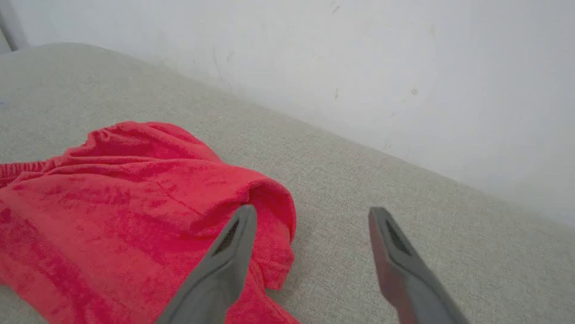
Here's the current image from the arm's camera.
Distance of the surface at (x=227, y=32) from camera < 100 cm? yep
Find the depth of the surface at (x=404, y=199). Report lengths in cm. 31.0 cm
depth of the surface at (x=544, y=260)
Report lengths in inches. 10.2 in
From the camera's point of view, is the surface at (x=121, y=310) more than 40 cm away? nope
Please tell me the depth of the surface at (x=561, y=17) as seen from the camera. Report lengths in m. 0.329 m
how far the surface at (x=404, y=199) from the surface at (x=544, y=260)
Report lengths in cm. 14.9 cm
